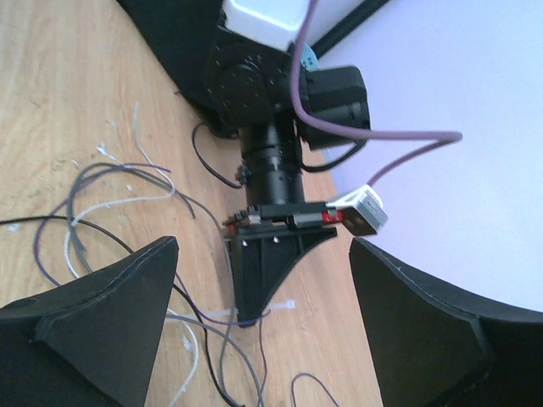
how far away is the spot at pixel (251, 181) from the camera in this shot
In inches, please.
12.6
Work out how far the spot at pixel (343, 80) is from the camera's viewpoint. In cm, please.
29.5
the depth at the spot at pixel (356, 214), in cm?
32.8
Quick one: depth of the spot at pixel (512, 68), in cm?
60.4
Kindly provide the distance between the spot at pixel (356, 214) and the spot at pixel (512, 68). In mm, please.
521
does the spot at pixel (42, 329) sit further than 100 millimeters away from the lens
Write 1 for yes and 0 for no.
0
